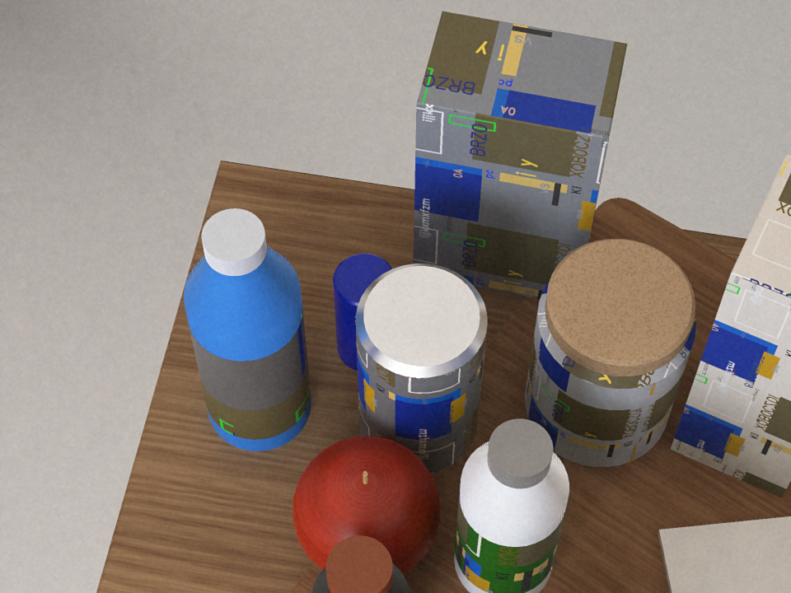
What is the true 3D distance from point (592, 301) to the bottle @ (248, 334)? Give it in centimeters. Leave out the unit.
17.3
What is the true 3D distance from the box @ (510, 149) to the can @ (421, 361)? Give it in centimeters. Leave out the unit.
12.4
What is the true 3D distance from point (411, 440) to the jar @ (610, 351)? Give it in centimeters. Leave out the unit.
12.2
